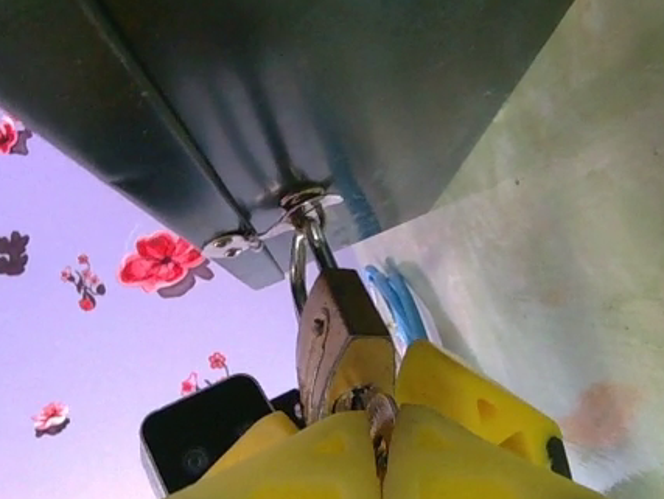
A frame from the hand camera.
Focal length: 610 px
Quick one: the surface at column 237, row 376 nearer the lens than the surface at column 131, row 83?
no
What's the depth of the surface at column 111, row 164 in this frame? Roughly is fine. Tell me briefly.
Looks like 0.09 m.
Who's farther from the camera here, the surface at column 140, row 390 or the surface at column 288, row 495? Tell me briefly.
Looks like the surface at column 140, row 390.
